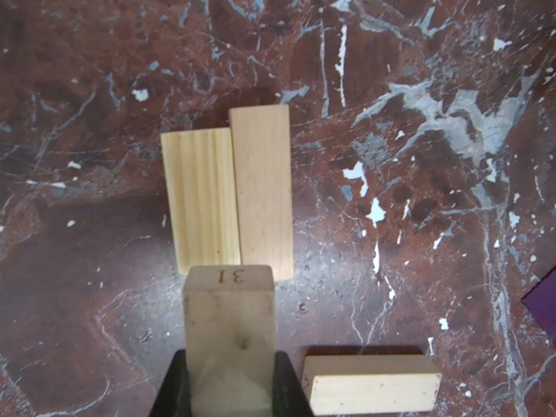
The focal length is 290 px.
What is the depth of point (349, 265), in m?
0.159
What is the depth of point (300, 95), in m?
0.137
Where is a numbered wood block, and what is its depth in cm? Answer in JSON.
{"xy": [227, 294], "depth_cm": 7.7}
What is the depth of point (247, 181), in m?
0.127
